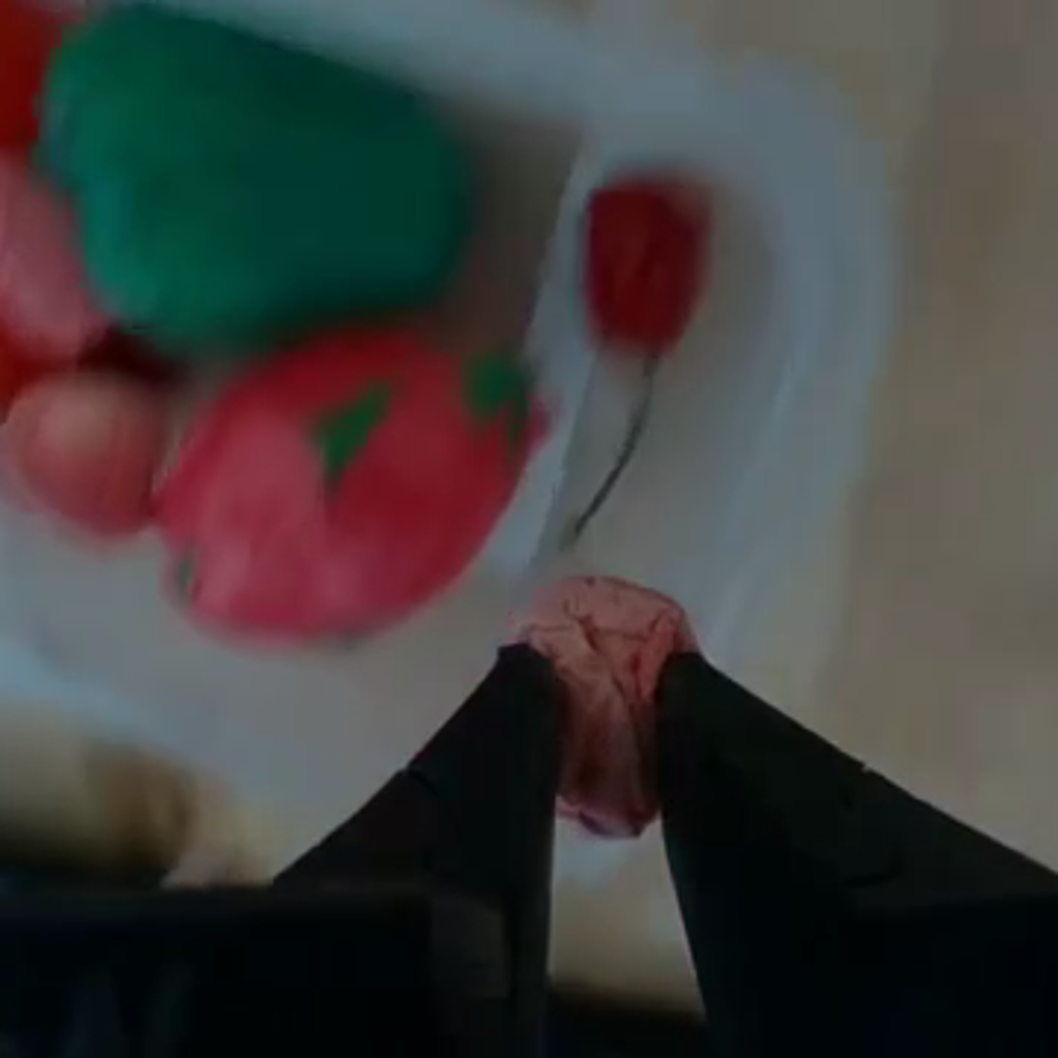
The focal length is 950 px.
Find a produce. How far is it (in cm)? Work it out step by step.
Position in the image: (183, 324)
Edge pixels: (39, 141), (455, 269)
Span in the image = √((455 − 39)² + (269 − 141)²) = 435 px
Real span ≈ 5.9 cm
Distance = focal length × real span ÷ span in the image = 950 × 5.9 ÷ 435 = 12.9 cm
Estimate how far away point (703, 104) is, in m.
0.140
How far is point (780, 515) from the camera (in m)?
0.170
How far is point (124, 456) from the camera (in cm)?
14.7
